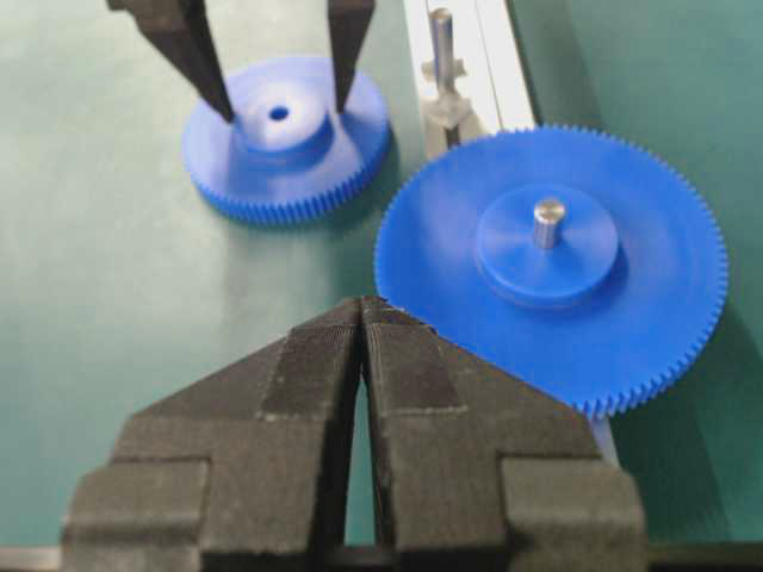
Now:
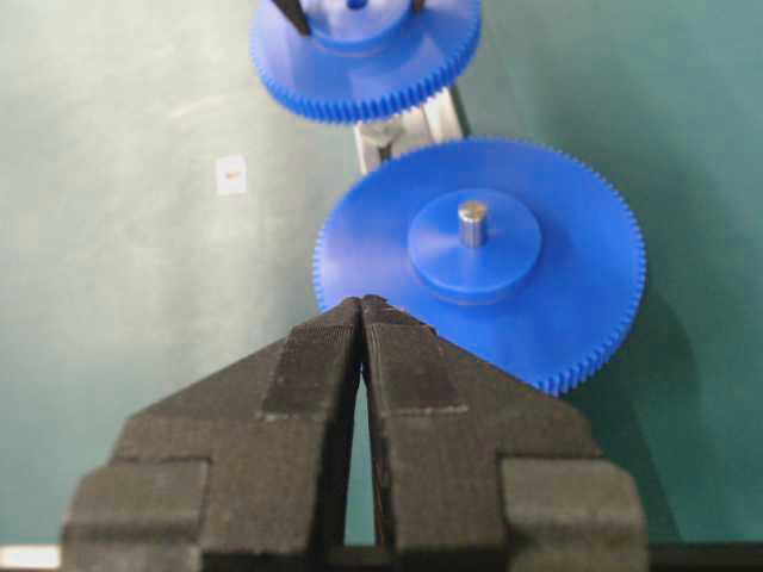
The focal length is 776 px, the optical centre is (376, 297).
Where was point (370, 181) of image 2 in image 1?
[438, 167]
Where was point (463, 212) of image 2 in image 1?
[538, 212]
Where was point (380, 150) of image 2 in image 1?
[447, 132]
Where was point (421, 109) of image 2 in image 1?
[491, 87]
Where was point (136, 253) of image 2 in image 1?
[188, 221]
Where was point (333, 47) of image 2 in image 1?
moved
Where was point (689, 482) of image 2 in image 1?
[753, 510]
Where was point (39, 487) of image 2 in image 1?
[83, 459]
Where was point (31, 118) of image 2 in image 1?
[85, 71]
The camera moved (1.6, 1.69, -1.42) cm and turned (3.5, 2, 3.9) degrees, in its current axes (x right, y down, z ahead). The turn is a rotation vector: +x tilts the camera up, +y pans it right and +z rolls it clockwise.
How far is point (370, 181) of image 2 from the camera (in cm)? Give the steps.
Same point in image 1: (438, 167)
Lens distortion: small
With the camera's turn undone = (438, 167) rotated by (-3.5, -2, -3.9) degrees = (403, 213)
Disparity in x = 403 - 370 = 33 px
Pixels from centre = 403 - 376 = 27 px
Depth = (focal length · move right - pixels from centre · move ahead) / disparity = (776 · 1.6 - 27 · (-1.42)) / 33 = (1241.6 - (-38.34)) / 33 = 1279.94 / 33 = 38.8 cm
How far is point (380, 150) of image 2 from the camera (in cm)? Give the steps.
Same point in image 1: (447, 132)
Lens distortion: small
With the camera's turn undone = (447, 132) rotated by (-3.5, -2, -3.9) degrees = (410, 178)
Disparity in x = 410 - 380 = 30 px
Pixels from centre = 410 - 376 = 34 px
Depth = (focal length · move right - pixels from centre · move ahead) / disparity = (776 · 1.6 - 34 · (-1.42)) / 30 = (1241.6 - (-48.28)) / 30 = 1289.88 / 30 = 43.0 cm
